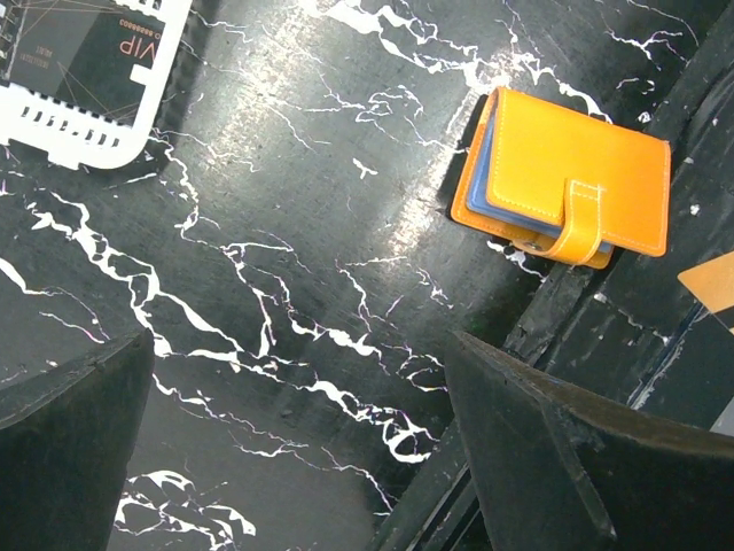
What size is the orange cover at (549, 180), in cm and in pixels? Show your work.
Actual span ≈ 10.9 cm
Edge pixels: (469, 155), (667, 218)
Span in pixels = √((667 − 469)² + (218 − 155)²) = 208 px
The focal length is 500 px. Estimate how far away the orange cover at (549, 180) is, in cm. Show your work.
Distance from the camera = focal length × actual span / span in pixels = 500 × 10.9 / 208 = 26.2 cm
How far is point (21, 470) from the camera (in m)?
0.08
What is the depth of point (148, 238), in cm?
28.9
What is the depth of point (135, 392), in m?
0.13
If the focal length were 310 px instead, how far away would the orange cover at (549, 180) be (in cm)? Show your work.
Distance from the camera = focal length × actual span / span in pixels = 310 × 10.9 / 208 = 16.2 cm
